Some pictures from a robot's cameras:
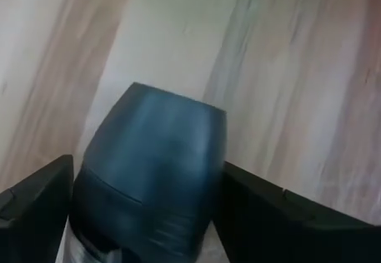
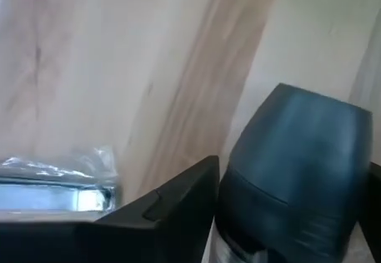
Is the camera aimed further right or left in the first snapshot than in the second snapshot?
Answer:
Right
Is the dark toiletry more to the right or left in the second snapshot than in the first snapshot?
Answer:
Right
